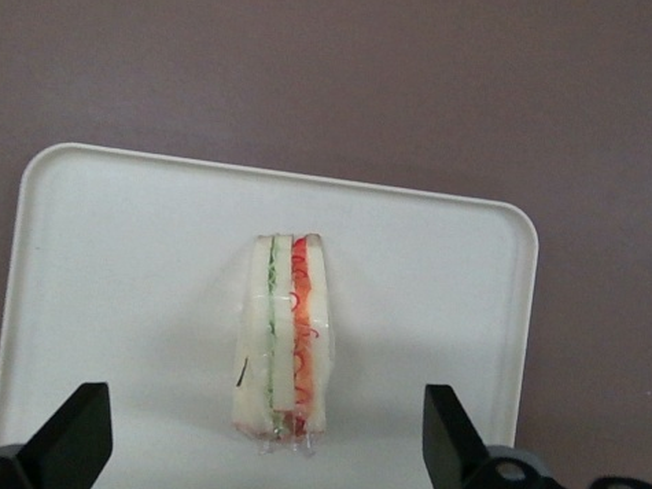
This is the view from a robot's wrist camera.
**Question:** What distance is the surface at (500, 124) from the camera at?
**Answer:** Approx. 41.5 cm.

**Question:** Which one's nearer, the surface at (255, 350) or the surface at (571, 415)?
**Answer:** The surface at (255, 350).

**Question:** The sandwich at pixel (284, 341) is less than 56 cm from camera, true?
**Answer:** Yes.

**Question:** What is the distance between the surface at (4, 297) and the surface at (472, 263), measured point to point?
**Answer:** Approx. 34.3 cm.

